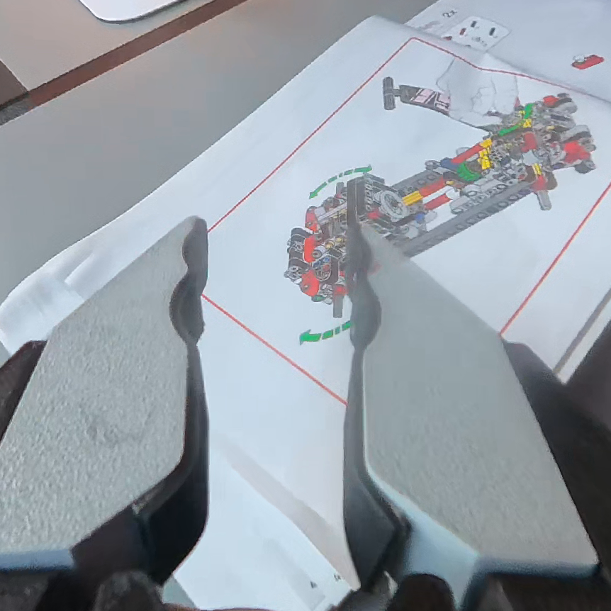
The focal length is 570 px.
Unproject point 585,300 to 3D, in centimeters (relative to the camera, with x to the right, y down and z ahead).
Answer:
(10.1, -0.2, 21.3)

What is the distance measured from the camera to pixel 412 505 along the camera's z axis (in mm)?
70

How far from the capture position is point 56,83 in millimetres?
359

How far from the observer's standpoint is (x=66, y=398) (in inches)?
3.22

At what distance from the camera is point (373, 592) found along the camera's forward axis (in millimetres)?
185

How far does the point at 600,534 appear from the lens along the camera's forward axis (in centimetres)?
6.9

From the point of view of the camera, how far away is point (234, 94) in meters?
0.34

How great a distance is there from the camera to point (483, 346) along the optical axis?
9.4cm

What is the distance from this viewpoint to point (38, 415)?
0.08 m

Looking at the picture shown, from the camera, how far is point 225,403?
0.718 feet
